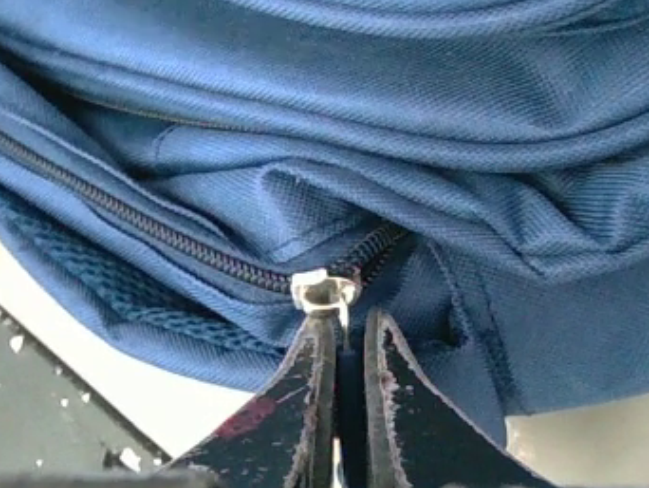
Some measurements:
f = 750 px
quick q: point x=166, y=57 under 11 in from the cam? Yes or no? Yes.
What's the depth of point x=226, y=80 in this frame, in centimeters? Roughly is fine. 15 cm.
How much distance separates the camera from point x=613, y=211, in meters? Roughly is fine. 0.13 m.
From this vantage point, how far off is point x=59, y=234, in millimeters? 189 mm.
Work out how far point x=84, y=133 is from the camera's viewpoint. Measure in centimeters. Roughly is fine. 18 cm.
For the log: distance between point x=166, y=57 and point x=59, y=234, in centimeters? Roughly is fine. 6 cm.
